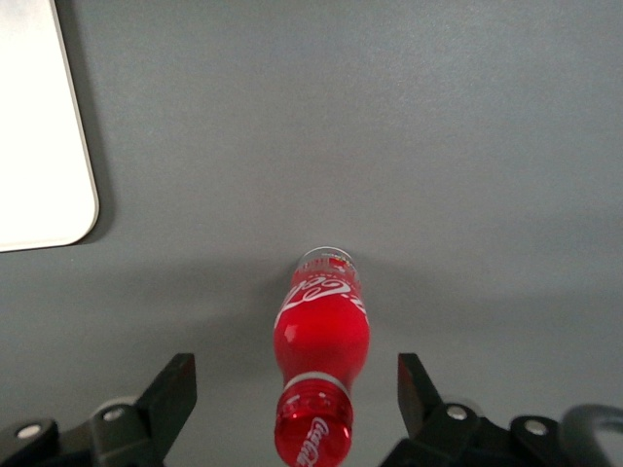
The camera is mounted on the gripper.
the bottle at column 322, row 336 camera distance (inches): 6.3
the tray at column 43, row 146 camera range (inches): 10.9
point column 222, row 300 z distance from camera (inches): 11.7
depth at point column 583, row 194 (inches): 10.8
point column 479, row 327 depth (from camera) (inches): 11.6
